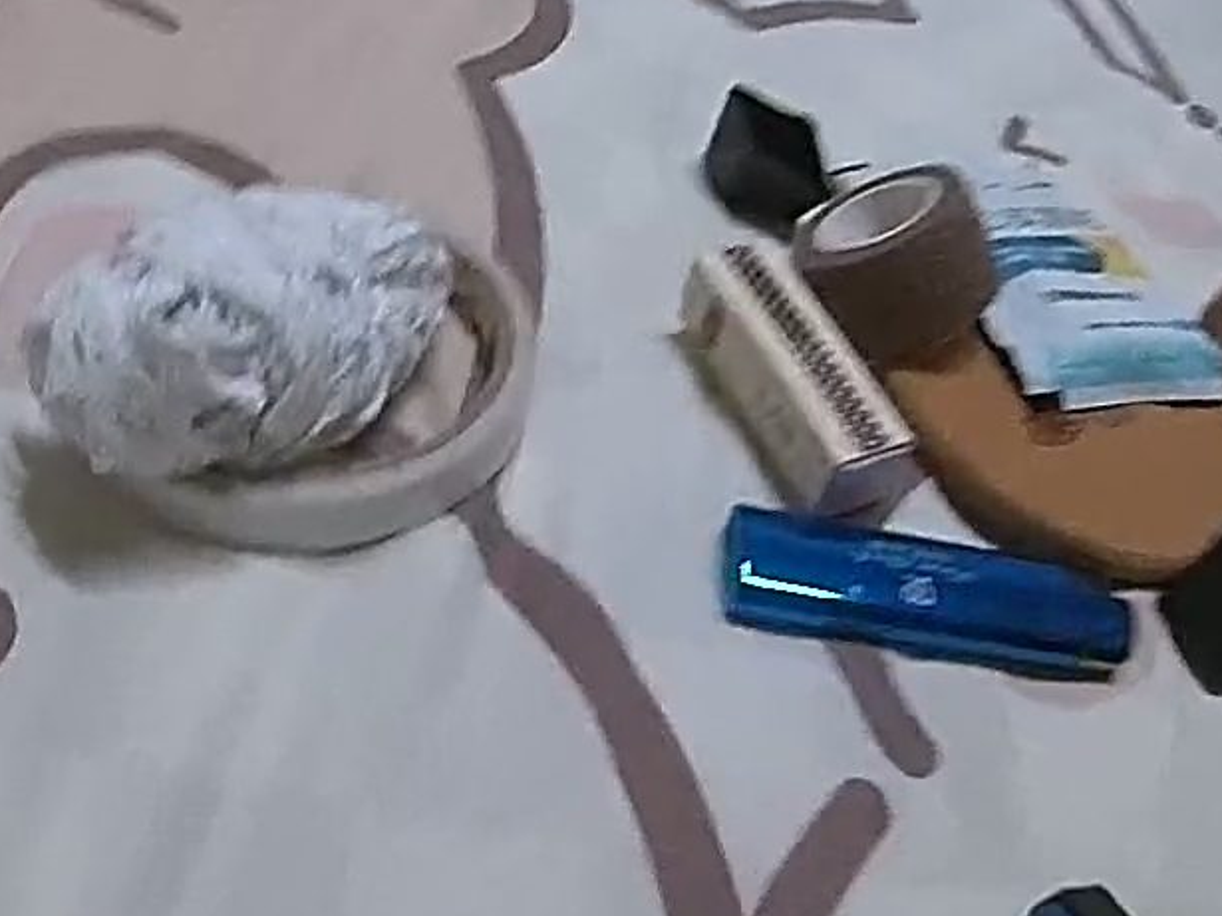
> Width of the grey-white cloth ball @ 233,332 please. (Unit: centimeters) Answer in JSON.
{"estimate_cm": 4.9}
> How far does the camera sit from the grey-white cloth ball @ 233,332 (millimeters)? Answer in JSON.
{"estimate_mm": 176}
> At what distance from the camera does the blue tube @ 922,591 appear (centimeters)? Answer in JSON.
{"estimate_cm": 20.6}
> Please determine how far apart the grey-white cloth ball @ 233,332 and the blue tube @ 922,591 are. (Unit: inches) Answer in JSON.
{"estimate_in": 4.9}
